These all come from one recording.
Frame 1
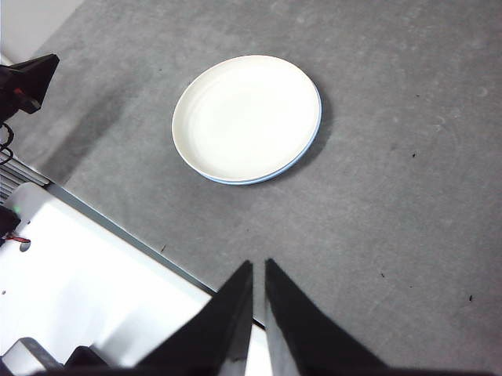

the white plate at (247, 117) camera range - 20 inches
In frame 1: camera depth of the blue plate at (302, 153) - 17 inches
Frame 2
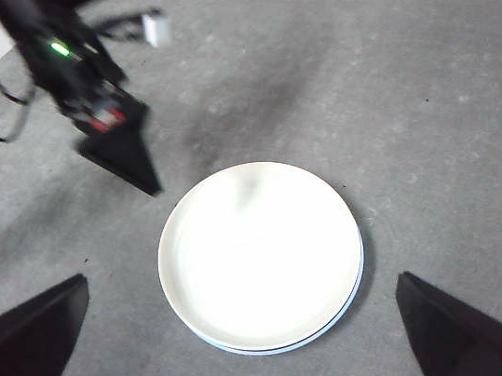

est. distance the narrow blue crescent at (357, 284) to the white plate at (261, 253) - 4 inches
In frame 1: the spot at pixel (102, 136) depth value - 23 inches
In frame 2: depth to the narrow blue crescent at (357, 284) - 15 inches
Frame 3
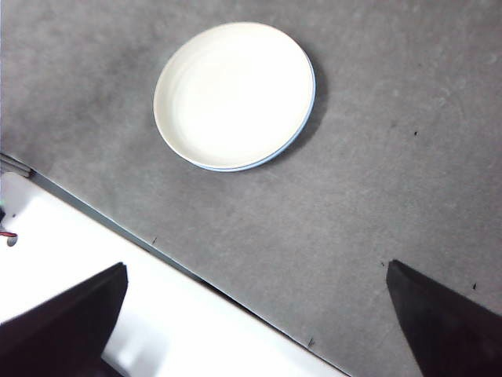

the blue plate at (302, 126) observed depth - 16 inches
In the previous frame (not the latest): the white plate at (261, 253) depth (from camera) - 18 inches
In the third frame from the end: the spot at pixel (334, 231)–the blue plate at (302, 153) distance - 4 inches
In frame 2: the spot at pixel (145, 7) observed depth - 32 inches
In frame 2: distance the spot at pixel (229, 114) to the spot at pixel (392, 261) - 12 inches
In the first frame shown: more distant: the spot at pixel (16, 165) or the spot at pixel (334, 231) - the spot at pixel (16, 165)
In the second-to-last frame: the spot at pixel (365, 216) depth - 18 inches
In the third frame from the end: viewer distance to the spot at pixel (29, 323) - 18 inches
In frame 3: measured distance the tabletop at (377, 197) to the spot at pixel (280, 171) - 4 inches
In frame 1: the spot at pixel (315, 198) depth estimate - 17 inches
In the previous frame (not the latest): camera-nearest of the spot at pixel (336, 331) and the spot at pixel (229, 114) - the spot at pixel (336, 331)
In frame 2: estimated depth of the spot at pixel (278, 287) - 17 inches
